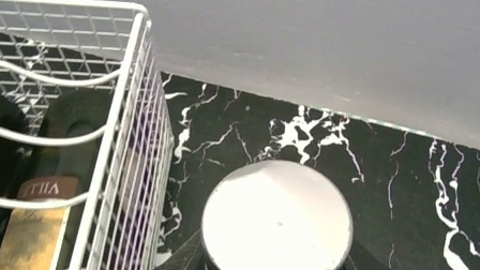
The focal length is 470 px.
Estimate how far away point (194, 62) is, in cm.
42.9
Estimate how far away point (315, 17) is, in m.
0.361
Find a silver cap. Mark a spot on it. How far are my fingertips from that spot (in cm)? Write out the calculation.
Where the fingertips would meet: at (273, 234), depth ≈ 14.9 cm
Silver cap: at (276, 213), depth ≈ 10.5 cm
Ahead = object depth - fingertip depth = 10.5 - 14.9 = -4.4 cm
Right of the fingertips ≈ 0.1 cm
Down from the fingertips ≈ -1.0 cm
Total distance = √(ahead² + right² + down²) = √((-4.4)² + 0.1² + (-1.0)²) = 4.5 cm
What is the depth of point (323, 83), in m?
0.417
